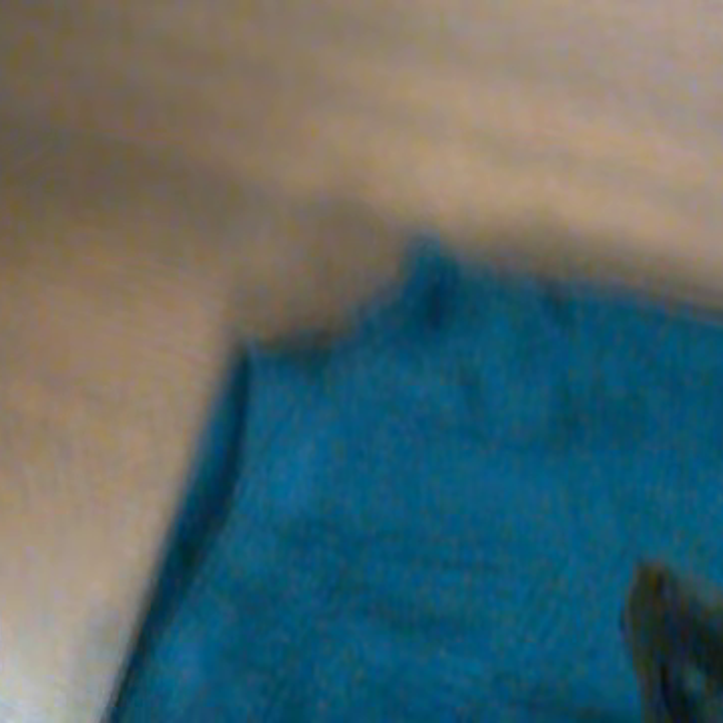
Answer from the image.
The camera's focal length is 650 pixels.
Find the depth of the navy garment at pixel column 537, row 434. (Unit: centimeters)
24.1
Left/right offset of the navy garment with respect to the end effector? (Unit: centimeters)
right by 8.4
